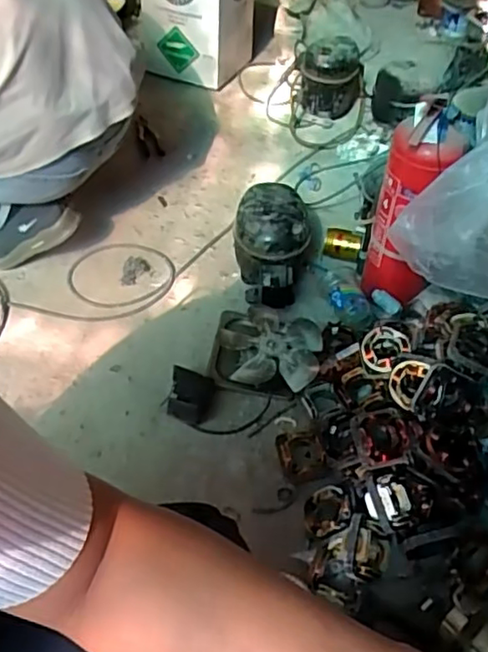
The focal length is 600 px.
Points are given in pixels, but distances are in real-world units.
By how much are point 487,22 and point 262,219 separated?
49.45 inches

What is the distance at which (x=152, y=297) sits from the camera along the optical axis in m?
1.194

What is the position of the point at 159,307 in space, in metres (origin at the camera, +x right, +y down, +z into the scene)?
(-0.164, -0.037, 1.174)

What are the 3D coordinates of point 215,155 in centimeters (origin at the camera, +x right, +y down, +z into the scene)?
(-7.1, -42.6, 150.1)

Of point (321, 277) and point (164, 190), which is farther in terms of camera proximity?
point (164, 190)

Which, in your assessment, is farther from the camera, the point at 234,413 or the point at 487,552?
the point at 234,413

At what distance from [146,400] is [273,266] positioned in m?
0.334

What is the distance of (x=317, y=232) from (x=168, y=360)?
1.453ft

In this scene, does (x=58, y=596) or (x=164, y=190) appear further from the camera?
(x=164, y=190)

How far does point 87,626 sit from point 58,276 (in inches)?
37.83

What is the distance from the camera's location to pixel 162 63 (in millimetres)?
1683

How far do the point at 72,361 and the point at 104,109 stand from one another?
44.5 cm

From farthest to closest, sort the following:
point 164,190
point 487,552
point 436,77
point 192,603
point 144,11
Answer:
point 436,77 > point 144,11 > point 164,190 > point 487,552 > point 192,603

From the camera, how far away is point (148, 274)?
1.226 meters

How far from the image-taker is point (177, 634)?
0.314 metres

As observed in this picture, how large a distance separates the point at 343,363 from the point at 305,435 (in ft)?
0.442

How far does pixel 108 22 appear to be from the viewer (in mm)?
1019

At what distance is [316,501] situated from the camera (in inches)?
36.38

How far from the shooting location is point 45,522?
0.944 feet

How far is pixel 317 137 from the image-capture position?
1.640 metres

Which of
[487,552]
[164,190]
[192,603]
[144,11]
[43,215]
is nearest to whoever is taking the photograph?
[192,603]

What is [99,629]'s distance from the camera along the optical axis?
32.8 centimetres

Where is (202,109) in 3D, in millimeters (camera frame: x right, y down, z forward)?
(-115, -607, 1678)
